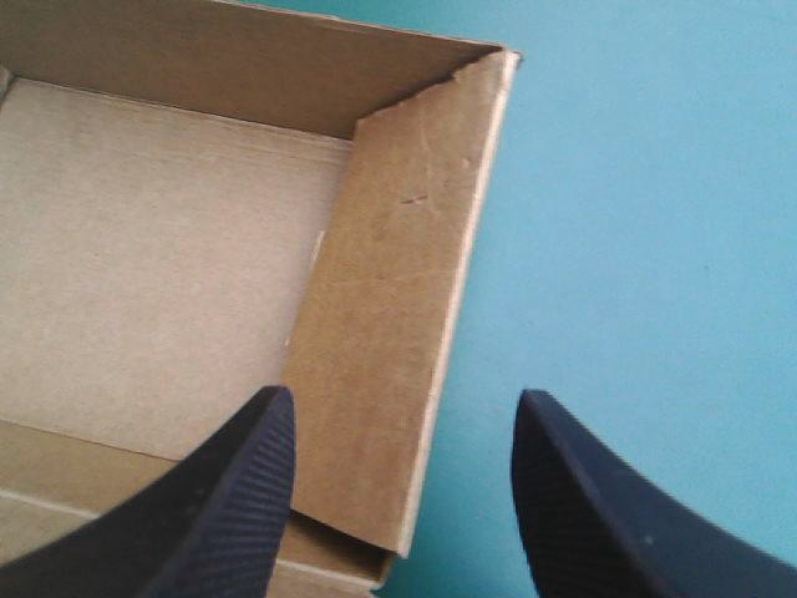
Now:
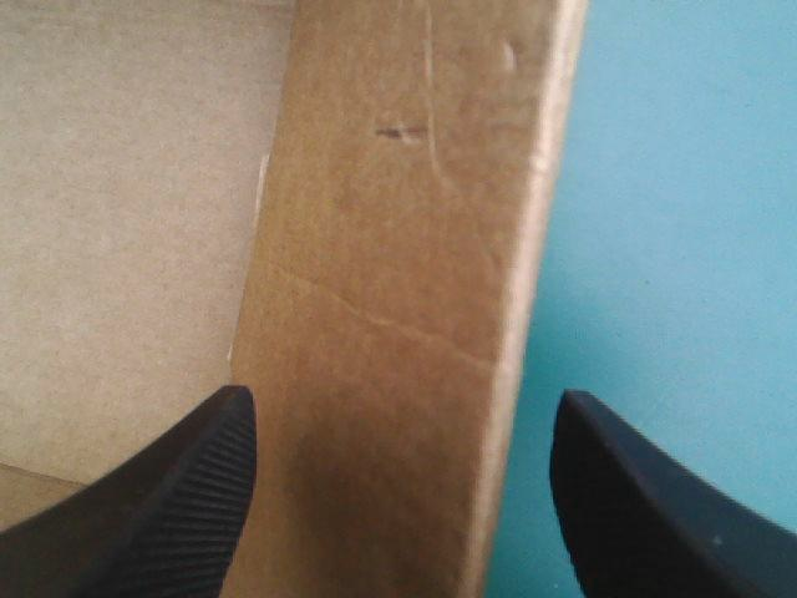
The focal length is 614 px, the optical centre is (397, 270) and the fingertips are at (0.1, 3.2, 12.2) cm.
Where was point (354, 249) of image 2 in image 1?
[384, 254]
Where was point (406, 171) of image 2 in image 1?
[416, 214]
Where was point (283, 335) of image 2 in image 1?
[334, 312]
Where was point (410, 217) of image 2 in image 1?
[418, 231]
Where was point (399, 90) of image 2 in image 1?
[413, 184]
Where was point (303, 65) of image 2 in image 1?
[353, 183]
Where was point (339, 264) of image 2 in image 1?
[374, 264]
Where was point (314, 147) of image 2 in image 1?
[359, 218]
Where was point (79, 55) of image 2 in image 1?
[198, 178]
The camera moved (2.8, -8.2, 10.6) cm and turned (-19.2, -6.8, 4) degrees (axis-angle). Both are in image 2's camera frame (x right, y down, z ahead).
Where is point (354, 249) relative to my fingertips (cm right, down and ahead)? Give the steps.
Same point in image 1: (384, 254)
Lens distortion: small
With the camera's turn undone = (384, 254) rotated by (19.2, 6.8, -4) degrees = (451, 36)
Shift in y = 36 − 249 = -213 px
Pixels from centre = 36 − 270 = -234 px
Depth = (focal length × move down − pixels from centre × move ahead) ÷ shift = (614 × (-8.2) − (-234) × 10.6) ÷ (-213) = (-5034.8 − (-2480.4)) ÷ (-213) = -2554.4 ÷ (-213) = 12.0 cm
Right of the camera = (x − centre x) × depth ÷ focal length = (354 − 397) × 12.0 ÷ 614 = -0.8 cm
Down from the camera = (y − centre y) × depth ÷ focal length = (249 − 270) × 12.0 ÷ 614 = -0.4 cm
From the fingertips = (right, down, depth) − fingertips = (-0.8, -0.4, 12.0) − (0.1, 3.2, 12.2) = (-0.9, -3.6, -0.2) cm
Between the fingers? no
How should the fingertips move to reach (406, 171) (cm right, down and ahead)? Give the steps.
Same point in image 1: (416, 214)
Lens distortion: small
With the camera's turn undone = (416, 214) rotated by (19.2, 6.8, -4) degrees = (483, -15)
Shift in y = -15 − 171 = -186 px
Pixels from centre = -15 − 270 = -285 px
Depth = (focal length × move down − pixels from centre × move ahead) ÷ shift = (614 × (-8.2) − (-285) × 10.6) ÷ (-186) = (-5034.8 − (-3021)) ÷ (-186) = -2013.8 ÷ (-186) = 10.8 cm
Right of the camera = (x − centre x) × depth ÷ focal length = (406 − 397) × 10.8 ÷ 614 = 0.2 cm
Down from the camera = (y − centre y) × depth ÷ focal length = (171 − 270) × 10.8 ÷ 614 = -1.7 cm
From the fingertips = (right, down, depth) − fingertips = (0.2, -1.7, 10.8) − (0.1, 3.2, 12.2) = (0.1, -4.9, -1.4) cm
Between the fingers? no
